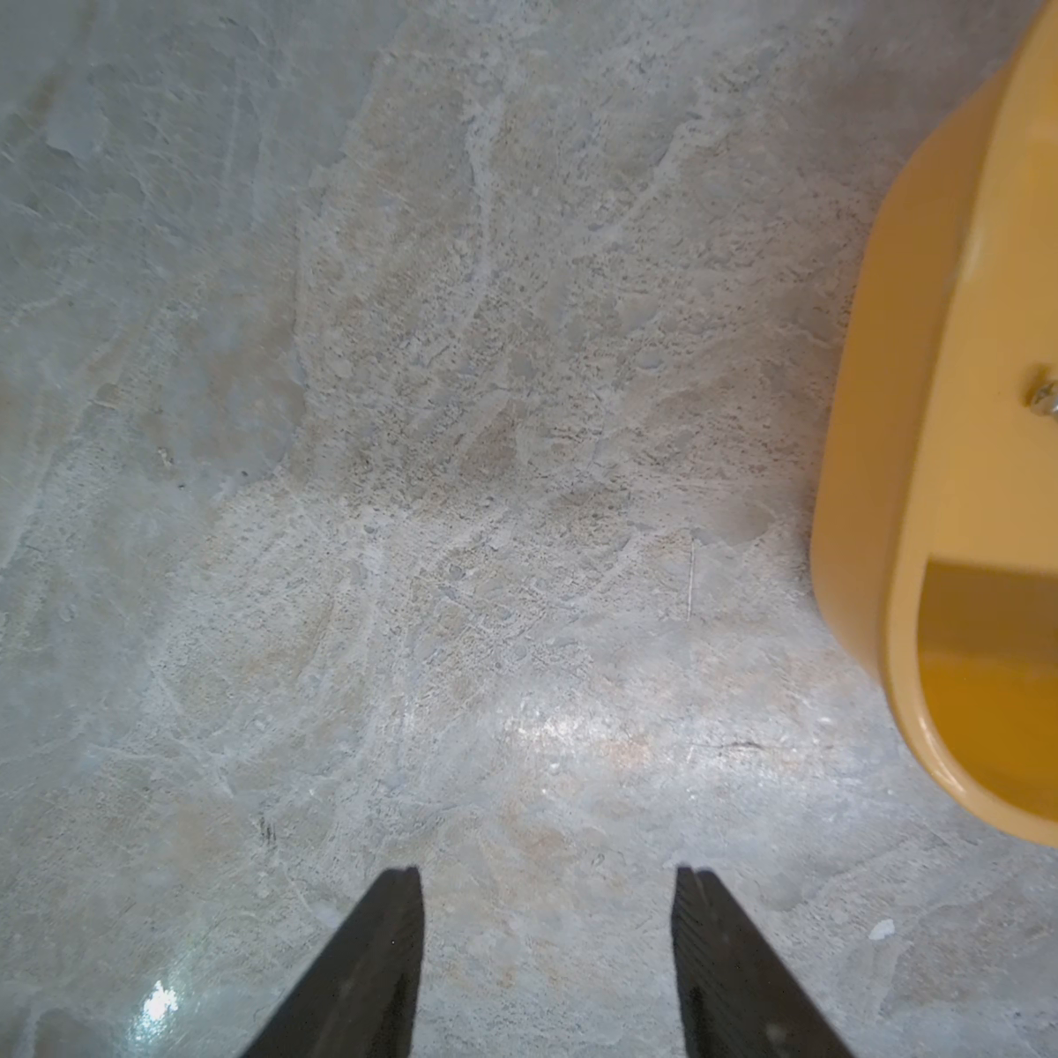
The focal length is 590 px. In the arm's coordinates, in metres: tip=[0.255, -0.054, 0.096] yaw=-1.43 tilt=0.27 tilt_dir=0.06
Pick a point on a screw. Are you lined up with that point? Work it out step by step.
Screw: pixel (1053, 402)
Where the gripper would land: (545, 671)
Gap right in the image ≈ 0.135 m
Gap up in the image ≈ 0.074 m
Image right, in the arm's axes = (cos(yaw), sin(yaw)) = (cos(-1.43), sin(-1.43)) = (0.140, -0.990)
Image up, in the arm's axes = (-sin(yaw), cos(yaw)) = (0.990, 0.140)
Move = gap right × image right + gap up × image up = 0.135 × (0.140, -0.990) + 0.074 × (0.990, 0.140) = (0.092, -0.123) m
Target = tip + move = (0.255, -0.054) + (0.092, -0.123) = (0.347, -0.177) m
Length of the move = √(0.092² + (-0.123)²) = 0.154 m
Lined up (within 0.02 m)? 0.154 ≥ 0.02, so no
